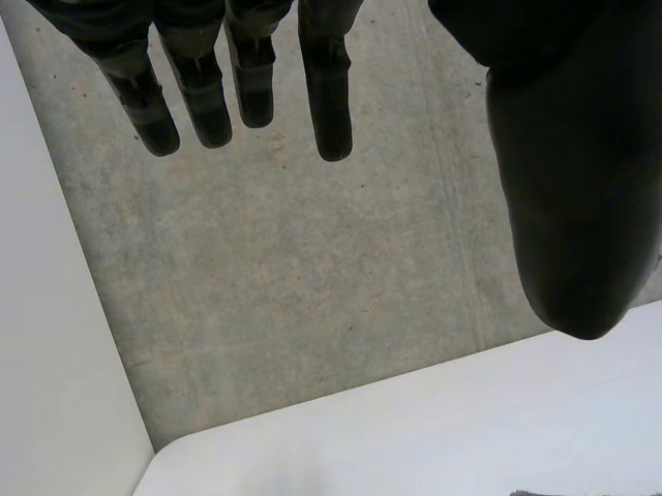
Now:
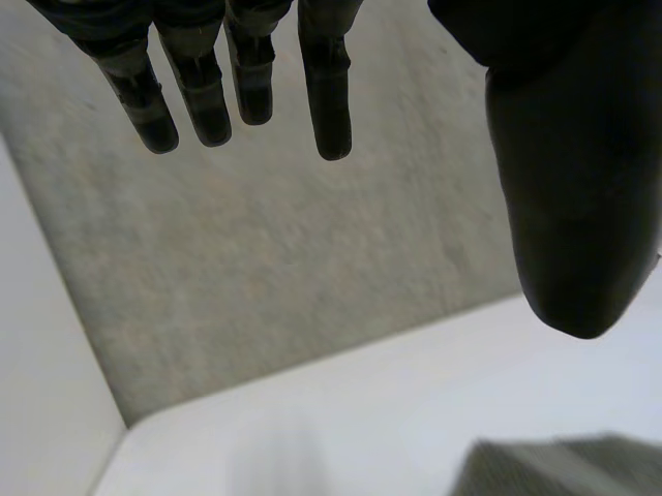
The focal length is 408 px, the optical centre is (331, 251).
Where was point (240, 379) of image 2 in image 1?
[266, 407]
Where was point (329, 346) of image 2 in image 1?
[357, 377]
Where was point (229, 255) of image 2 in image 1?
[260, 282]
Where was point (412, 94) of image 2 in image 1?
[445, 126]
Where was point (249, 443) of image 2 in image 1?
[275, 475]
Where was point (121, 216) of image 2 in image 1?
[158, 241]
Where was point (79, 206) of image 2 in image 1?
[119, 231]
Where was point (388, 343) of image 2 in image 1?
[417, 376]
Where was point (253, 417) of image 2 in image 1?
[279, 448]
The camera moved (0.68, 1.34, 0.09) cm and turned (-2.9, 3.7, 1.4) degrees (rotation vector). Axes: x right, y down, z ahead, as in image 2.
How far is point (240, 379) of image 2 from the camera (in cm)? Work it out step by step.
Same point in image 1: (266, 407)
Lens distortion: small
Corrected for the turn = (266, 407) rotated by (2.9, -3.7, -1.4) degrees = (244, 387)
Parallax in y = 387 - 379 = 8 px, too small to triangulate
Estimated depth ~ 66.8 cm
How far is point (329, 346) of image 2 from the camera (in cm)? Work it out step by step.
Same point in image 1: (357, 377)
Lens distortion: small
Corrected for the turn = (357, 377) rotated by (2.9, -3.7, -1.4) degrees = (333, 354)
Parallax in y = 354 - 346 = 8 px, too small to triangulate
Estimated depth ~ 68.1 cm
